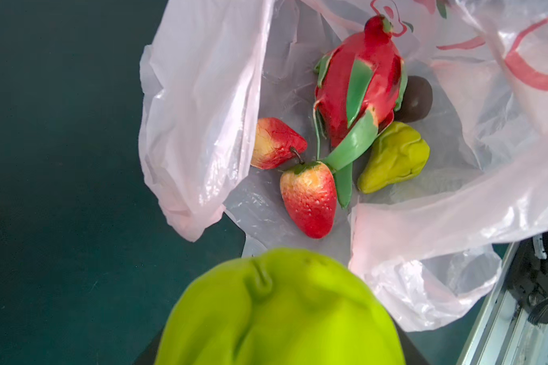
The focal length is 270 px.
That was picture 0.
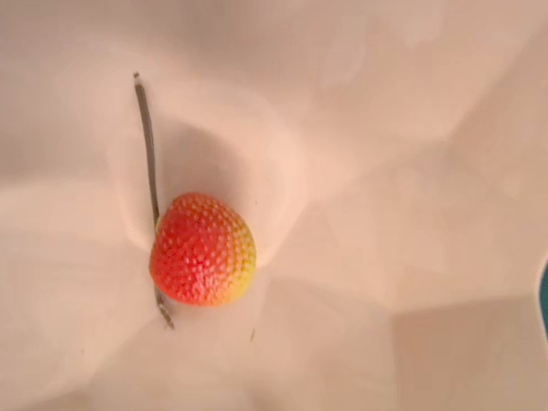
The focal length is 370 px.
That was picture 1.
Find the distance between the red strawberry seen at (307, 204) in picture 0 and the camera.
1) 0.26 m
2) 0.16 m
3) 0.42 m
1)
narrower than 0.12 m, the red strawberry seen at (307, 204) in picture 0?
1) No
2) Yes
2)
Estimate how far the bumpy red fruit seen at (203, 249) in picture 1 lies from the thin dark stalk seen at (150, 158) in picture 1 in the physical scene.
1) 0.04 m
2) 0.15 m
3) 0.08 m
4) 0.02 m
1)
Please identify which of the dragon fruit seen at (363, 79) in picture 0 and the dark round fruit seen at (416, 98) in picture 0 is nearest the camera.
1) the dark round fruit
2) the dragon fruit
2)
